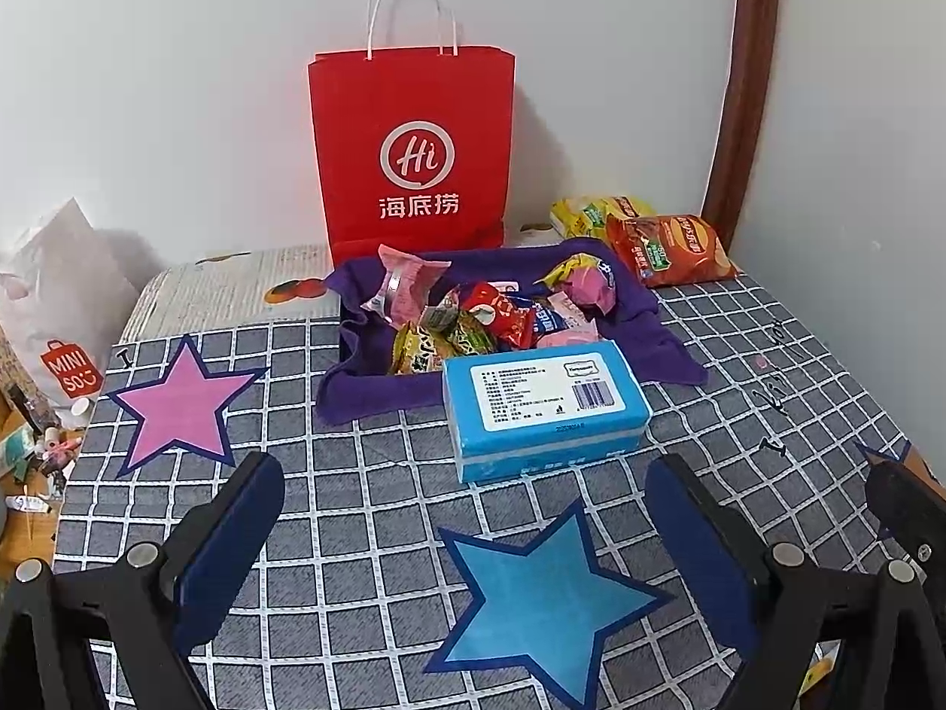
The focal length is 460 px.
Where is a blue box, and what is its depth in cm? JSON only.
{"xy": [567, 404], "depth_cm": 34.7}
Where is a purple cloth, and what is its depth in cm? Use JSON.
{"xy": [357, 388], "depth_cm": 39.2}
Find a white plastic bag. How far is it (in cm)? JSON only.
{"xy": [89, 299], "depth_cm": 46.6}
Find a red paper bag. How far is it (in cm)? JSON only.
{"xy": [412, 129], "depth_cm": 47.8}
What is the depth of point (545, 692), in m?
0.221
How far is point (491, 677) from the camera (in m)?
0.229
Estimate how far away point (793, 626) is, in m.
0.047
